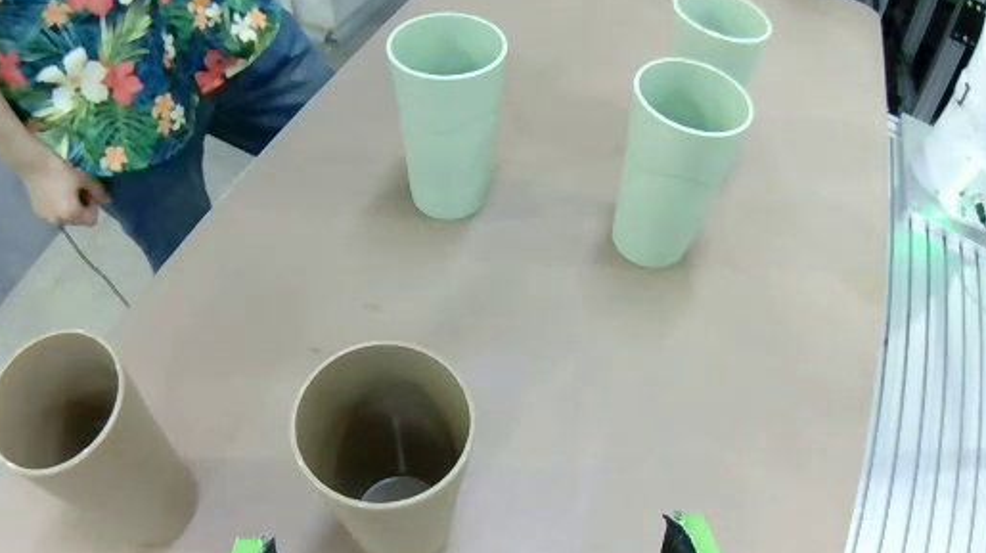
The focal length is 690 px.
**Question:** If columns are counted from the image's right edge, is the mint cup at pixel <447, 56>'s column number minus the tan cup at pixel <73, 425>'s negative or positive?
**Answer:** negative

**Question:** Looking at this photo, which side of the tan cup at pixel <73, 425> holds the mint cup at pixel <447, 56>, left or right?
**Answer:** right

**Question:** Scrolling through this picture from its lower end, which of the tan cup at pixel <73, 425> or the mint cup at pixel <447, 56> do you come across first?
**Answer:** the tan cup

